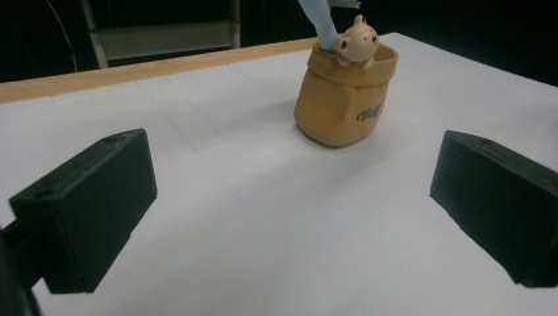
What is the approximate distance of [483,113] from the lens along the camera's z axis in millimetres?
343

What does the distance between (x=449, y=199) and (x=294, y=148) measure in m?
0.174

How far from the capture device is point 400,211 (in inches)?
8.13

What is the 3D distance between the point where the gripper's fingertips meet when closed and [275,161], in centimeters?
13.0

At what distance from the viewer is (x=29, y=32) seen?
3.983 ft

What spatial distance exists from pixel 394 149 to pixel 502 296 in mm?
139

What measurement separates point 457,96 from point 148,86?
38.8cm

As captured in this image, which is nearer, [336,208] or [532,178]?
[532,178]

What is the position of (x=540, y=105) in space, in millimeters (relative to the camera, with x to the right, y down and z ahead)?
(344, -69, 375)

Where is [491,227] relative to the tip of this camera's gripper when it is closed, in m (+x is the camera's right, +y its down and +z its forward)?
(0.050, 0.022, -0.035)

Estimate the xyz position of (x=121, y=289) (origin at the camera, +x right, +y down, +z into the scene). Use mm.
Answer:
(-80, 67, 145)

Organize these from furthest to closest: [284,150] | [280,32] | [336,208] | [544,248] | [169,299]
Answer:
[280,32] → [284,150] → [336,208] → [169,299] → [544,248]

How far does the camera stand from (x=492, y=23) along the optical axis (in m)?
0.995

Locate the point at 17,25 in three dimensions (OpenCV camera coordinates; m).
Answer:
(-1.047, -0.531, 1.139)

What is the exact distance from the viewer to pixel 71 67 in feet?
4.462

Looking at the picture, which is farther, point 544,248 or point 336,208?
point 336,208

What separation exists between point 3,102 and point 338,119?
1.030ft

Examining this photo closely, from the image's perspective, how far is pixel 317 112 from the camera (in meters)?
0.245

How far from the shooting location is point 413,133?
29.2 cm

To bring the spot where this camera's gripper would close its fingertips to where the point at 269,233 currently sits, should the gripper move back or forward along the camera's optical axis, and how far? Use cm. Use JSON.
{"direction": "forward", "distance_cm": 7.2}

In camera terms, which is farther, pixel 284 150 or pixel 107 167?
pixel 284 150

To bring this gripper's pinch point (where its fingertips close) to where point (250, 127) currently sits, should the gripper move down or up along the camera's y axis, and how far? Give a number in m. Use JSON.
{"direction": "up", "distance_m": 0.025}

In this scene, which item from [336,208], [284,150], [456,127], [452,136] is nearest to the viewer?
[452,136]

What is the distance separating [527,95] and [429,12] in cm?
98.7

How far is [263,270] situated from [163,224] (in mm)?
69

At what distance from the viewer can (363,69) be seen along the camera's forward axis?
8.44 inches

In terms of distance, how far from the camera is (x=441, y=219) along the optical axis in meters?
0.203
